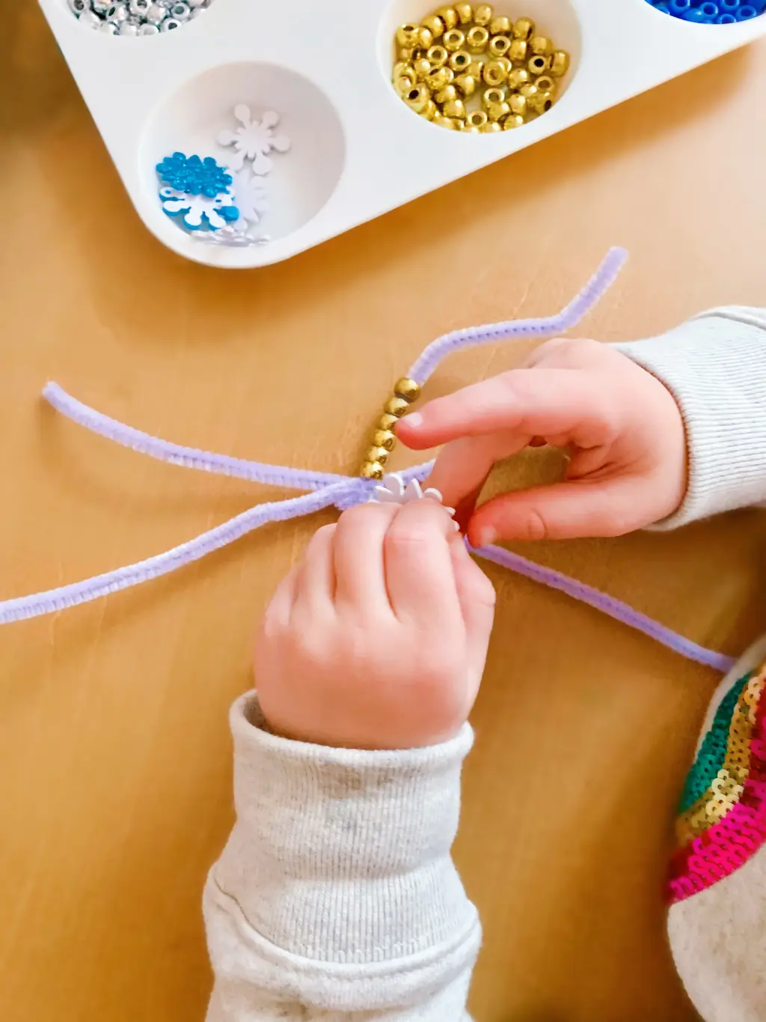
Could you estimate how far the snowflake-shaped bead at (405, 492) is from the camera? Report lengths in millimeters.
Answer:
334
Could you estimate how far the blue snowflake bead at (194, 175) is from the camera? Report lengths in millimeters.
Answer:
411
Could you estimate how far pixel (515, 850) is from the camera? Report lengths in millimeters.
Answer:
362
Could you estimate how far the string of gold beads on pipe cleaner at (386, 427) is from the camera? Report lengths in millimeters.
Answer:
385
